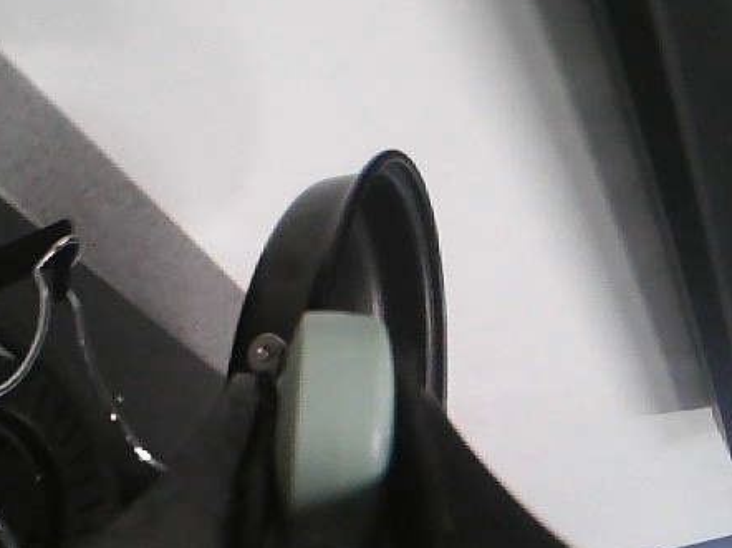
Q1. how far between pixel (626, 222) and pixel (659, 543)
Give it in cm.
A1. 68.7

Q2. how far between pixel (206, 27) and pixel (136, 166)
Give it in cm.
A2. 11.7

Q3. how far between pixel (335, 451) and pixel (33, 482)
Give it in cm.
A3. 23.3

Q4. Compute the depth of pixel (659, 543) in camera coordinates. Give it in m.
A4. 1.136

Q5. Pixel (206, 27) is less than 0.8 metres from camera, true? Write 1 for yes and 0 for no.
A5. 1

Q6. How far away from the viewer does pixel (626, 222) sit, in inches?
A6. 24.3

